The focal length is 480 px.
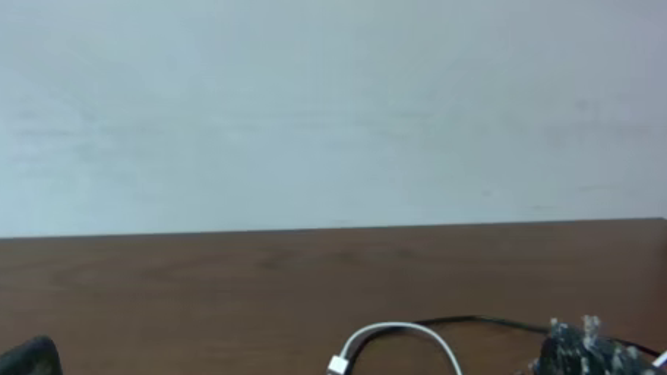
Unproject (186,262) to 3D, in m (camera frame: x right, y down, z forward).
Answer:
(-0.175, 0.089, 0.547)

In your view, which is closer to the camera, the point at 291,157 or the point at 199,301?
the point at 199,301

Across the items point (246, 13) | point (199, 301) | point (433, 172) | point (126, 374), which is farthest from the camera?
point (433, 172)

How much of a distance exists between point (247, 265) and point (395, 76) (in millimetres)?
287

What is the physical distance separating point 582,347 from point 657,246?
64.7 cm

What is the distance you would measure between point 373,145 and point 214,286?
264 mm

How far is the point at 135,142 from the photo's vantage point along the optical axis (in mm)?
573

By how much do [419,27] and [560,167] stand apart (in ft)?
0.890

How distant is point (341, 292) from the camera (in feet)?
1.649

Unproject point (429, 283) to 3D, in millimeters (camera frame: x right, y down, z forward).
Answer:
(103, 105, 525)

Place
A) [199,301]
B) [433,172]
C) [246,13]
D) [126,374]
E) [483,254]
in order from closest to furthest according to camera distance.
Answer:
1. [126,374]
2. [199,301]
3. [246,13]
4. [483,254]
5. [433,172]

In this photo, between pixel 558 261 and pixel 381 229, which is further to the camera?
pixel 381 229

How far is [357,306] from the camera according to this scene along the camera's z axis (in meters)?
0.478

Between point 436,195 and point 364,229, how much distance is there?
0.105m

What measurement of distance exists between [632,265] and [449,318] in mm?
264

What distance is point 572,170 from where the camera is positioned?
2.176ft

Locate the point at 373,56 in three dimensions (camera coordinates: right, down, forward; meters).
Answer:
(0.046, -0.155, 0.579)

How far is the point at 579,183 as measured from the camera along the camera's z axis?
672 millimetres

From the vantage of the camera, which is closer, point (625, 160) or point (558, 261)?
point (558, 261)

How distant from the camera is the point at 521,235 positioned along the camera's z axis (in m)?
0.644

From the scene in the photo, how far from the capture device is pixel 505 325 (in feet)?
1.500

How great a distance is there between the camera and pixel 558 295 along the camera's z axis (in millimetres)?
510

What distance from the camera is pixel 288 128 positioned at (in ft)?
1.938
